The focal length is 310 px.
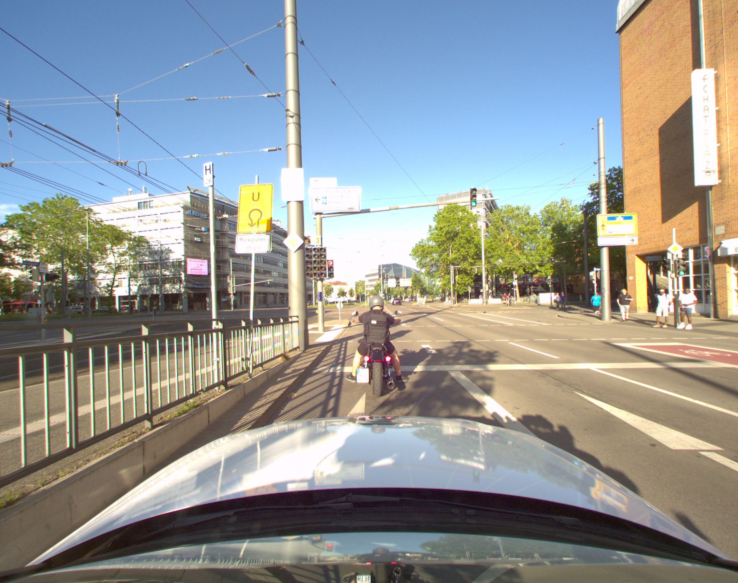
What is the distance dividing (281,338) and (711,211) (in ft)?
72.2

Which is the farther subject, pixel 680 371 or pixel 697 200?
pixel 697 200

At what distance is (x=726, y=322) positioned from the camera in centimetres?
1395

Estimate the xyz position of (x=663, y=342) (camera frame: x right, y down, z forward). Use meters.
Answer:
(9.43, 1.61, 10.02)

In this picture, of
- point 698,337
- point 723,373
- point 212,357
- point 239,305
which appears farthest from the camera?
point 239,305

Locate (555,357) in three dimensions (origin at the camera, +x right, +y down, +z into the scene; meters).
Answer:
(4.64, 1.63, 7.80)

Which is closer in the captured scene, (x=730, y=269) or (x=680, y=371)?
(x=680, y=371)

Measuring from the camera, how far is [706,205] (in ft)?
54.2

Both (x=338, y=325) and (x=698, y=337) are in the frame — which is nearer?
(x=698, y=337)

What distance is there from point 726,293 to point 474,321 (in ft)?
39.2

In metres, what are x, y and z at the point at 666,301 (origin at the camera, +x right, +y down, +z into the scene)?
(13.48, 0.46, 14.23)

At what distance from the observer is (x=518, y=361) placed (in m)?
7.40

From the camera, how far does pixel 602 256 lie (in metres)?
33.0

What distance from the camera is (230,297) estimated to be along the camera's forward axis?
70.2m

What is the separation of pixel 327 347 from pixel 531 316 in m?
19.4

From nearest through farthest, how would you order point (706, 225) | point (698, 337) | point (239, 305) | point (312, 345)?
point (312, 345) → point (698, 337) → point (706, 225) → point (239, 305)

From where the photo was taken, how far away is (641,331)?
13.0 meters

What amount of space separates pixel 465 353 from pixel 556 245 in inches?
1818

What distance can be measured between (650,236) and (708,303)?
512 centimetres

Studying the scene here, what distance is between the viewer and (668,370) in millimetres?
6280

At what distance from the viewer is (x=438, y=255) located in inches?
2433

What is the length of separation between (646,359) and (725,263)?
46.2 feet

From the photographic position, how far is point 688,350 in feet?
28.1
